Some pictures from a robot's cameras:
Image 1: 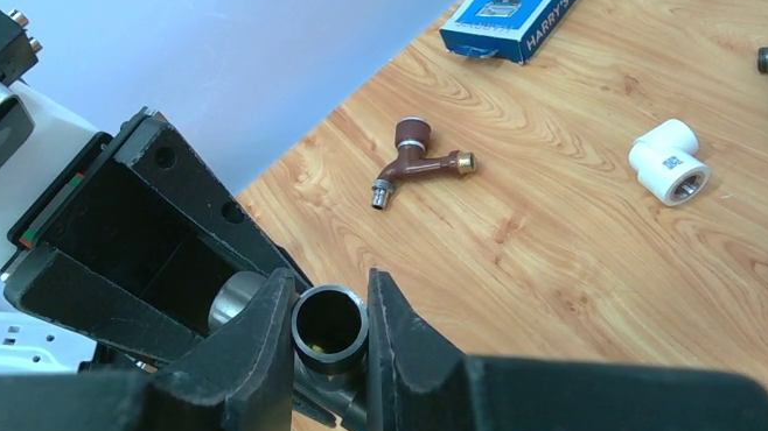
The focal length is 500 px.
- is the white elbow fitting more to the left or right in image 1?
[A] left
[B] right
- B
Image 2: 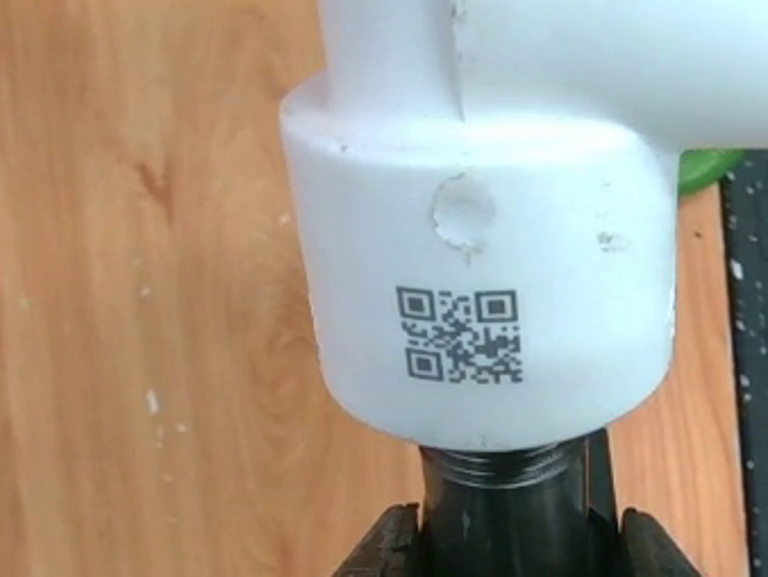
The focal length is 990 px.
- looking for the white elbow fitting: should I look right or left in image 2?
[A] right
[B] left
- A
